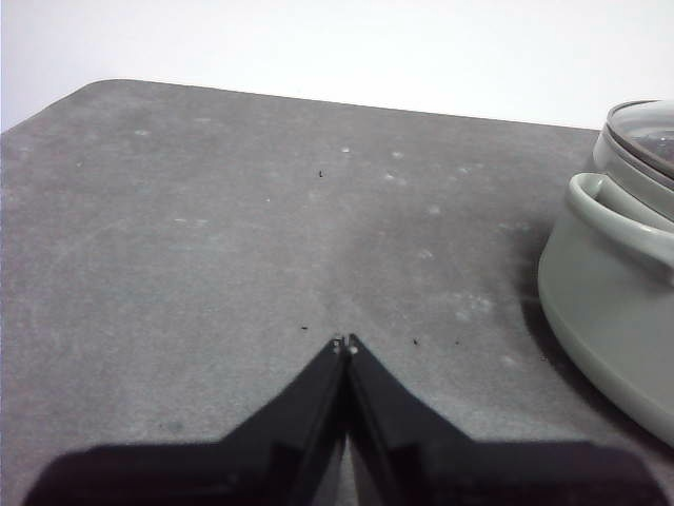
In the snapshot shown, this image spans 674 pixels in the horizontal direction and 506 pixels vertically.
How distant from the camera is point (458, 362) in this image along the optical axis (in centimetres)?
30.2

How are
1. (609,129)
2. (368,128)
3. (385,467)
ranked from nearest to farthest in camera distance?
(385,467), (609,129), (368,128)

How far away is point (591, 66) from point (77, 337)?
76.6 cm

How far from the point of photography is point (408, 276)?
0.374m

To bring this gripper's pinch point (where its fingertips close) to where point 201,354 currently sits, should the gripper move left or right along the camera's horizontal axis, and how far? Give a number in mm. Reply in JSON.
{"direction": "left", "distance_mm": 85}

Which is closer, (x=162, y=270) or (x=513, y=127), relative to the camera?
(x=162, y=270)

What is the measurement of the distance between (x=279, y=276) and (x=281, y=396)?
0.264 meters

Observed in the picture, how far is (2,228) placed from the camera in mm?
367

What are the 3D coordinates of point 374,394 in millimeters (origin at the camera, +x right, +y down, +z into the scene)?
(6, 28, 94)

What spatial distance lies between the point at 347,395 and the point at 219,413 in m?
0.162

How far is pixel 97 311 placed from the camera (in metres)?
0.305

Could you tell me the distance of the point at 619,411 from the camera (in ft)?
0.921

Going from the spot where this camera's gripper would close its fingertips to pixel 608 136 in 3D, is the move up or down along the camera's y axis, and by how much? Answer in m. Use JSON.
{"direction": "up", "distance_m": 0.094}

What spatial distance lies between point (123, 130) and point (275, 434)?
0.567 meters

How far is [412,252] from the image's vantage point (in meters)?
0.404

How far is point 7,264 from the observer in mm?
333

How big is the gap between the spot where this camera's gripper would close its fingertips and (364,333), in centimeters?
18.4

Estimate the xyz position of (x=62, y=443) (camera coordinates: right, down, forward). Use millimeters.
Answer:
(-135, 91, 229)

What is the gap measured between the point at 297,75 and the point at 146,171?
0.337m

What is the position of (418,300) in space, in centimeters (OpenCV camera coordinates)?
(5.4, 3.5, 35.0)

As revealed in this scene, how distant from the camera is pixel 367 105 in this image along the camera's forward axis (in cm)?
75.5

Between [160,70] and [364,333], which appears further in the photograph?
[160,70]

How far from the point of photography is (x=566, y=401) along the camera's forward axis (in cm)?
28.4

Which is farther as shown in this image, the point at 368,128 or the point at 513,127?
the point at 513,127

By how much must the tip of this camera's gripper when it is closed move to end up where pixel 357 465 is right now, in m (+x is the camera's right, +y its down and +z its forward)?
(0.003, 0.019, -0.029)

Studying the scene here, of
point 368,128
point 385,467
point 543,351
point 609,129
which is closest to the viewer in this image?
point 385,467

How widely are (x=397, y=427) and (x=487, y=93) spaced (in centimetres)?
75.3
